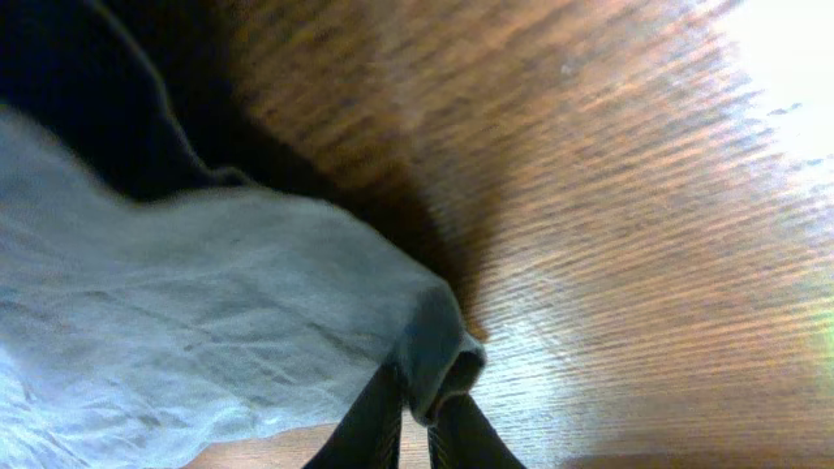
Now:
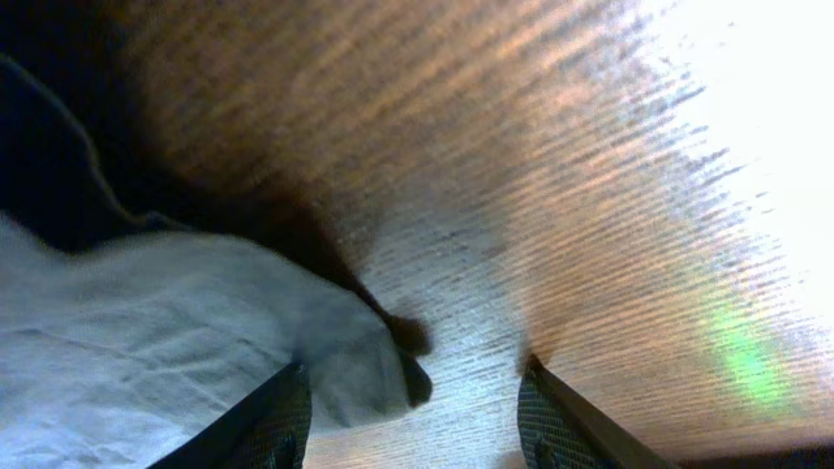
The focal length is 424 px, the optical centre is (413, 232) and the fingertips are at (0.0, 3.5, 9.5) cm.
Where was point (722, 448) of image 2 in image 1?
out of view
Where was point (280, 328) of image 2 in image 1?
[358, 315]
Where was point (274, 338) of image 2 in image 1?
[349, 324]
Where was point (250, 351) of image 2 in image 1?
[320, 335]
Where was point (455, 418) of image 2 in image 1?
[529, 416]
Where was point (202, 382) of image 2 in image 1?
[267, 358]
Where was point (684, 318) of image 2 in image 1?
out of view
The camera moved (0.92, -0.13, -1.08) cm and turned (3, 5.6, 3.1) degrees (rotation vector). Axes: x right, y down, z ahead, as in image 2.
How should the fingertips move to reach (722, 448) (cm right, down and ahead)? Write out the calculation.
Same point in image 1: out of view, so can't triangulate
Depth ≈ 10.7 cm
Right of the camera = (x - centre x) * depth / focal length = (722 - 413) * 10.7 / 424 = 7.8 cm
Down from the camera = (y - centre y) * depth / focal length = (448 - 232) * 10.7 / 424 = 5.5 cm
Offset = (right, down, depth) - fingertips = (7.8, 5.5, 10.7) - (0.0, 3.5, 9.5) = (7.8, 2.0, 1.2) cm
Between the fingers? no
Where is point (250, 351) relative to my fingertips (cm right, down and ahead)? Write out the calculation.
Same point in image 1: (320, 335)
Lens distortion: small
Without the rotation = (320, 335) rotated by (-3, -5.6, -3.1) degrees = (280, 368)
Shift in x = 280 - 250 = 30 px
Pixels from centre = 280 - 413 = -133 px
Depth = (focal length * move right - pixels from centre * move ahead) / shift = (424 * 0.92 - (-133) * (-1.08)) / 30 = (390.08 - 143.64) / 30 = 246.44 / 30 = 8.2 cm
Right of the camera = (x - centre x) * depth / focal length = (250 - 413) * 8.2 / 424 = -3.2 cm
Down from the camera = (y - centre y) * depth / focal length = (351 - 232) * 8.2 / 424 = 2.3 cm
Offset = (right, down, depth) - fingertips = (-3.2, 2.3, 8.2) - (0.0, 3.5, 9.5) = (-3.2, -1.2, -1.3) cm
Between the fingers? maybe
